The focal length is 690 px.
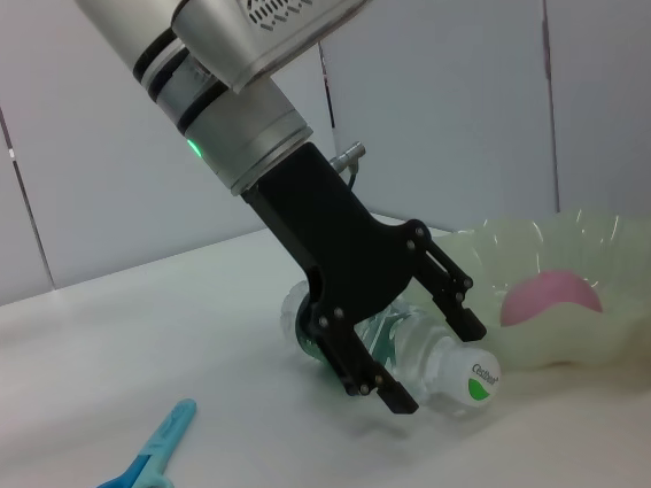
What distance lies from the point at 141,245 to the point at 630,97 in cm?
57.0

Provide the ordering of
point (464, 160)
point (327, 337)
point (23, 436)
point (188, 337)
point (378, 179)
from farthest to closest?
point (378, 179) → point (464, 160) → point (188, 337) → point (23, 436) → point (327, 337)

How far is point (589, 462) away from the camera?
35.7cm

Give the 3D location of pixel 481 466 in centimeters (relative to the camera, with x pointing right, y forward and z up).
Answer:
(8.2, 36.8, -11.7)

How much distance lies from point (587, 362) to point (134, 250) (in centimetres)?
57.6

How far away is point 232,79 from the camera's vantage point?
0.305 meters

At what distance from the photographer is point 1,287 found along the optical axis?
78.7 centimetres

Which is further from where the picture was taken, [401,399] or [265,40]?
[401,399]

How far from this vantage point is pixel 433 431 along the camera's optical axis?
0.406 meters

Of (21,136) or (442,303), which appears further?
(21,136)

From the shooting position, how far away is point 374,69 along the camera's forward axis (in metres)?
0.823

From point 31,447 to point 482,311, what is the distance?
0.335 meters

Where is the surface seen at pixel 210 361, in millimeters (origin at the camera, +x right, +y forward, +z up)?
(-91, 548, -93)

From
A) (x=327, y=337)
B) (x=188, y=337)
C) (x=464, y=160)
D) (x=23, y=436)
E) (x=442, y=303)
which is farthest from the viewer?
(x=464, y=160)

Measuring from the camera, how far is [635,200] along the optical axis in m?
0.551

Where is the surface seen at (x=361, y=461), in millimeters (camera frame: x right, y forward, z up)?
(20, 388, -121)

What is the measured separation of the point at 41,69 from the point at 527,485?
66.1cm

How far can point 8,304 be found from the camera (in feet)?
2.557

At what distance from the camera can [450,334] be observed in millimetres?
422

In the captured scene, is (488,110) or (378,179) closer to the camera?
(488,110)

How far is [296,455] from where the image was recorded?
0.405m

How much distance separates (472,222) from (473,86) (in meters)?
0.143

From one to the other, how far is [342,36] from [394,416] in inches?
22.40
